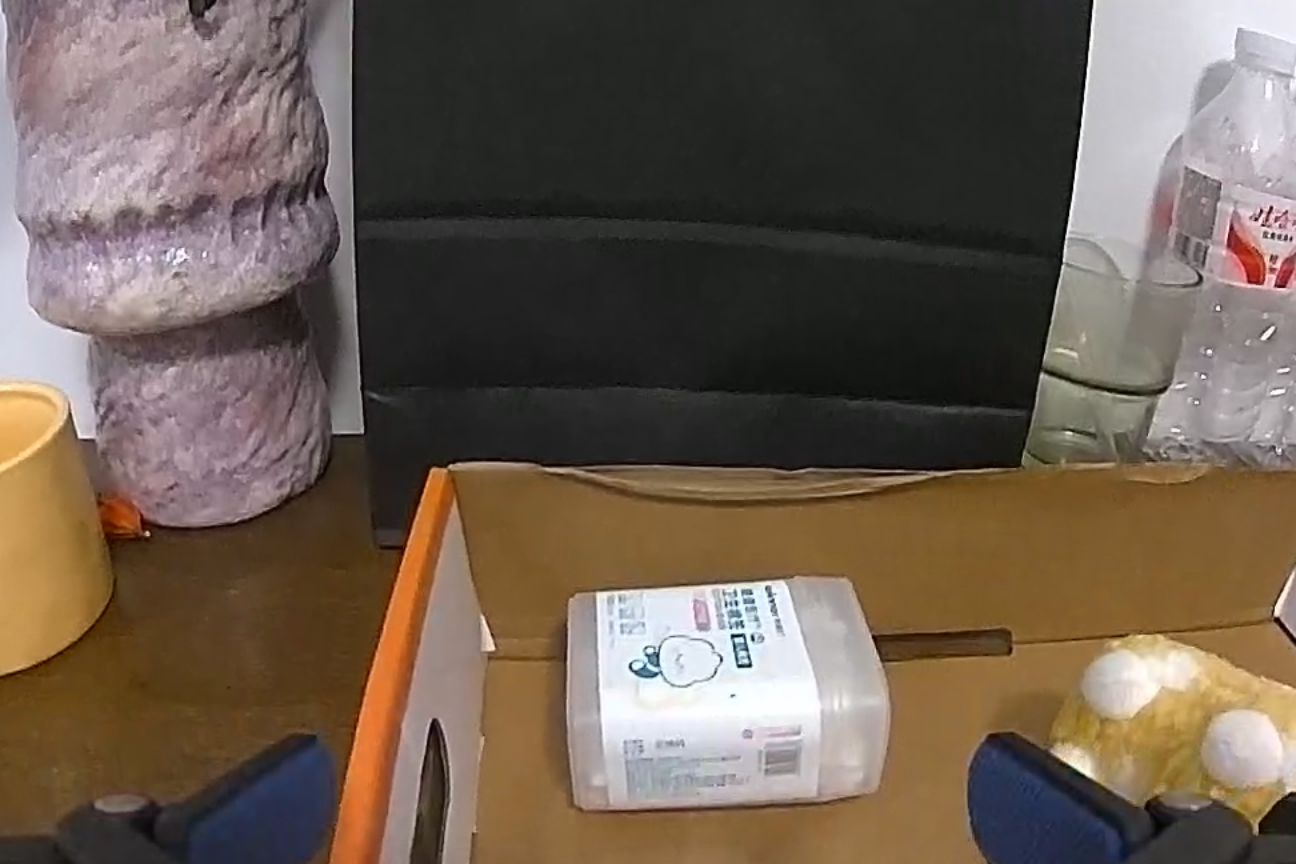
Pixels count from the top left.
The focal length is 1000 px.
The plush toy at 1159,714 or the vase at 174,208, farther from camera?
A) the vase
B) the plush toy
A
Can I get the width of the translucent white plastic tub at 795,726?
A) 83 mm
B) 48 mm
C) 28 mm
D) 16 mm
A
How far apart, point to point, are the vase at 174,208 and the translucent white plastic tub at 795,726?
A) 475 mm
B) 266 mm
B
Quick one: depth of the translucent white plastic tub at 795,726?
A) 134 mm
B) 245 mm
B
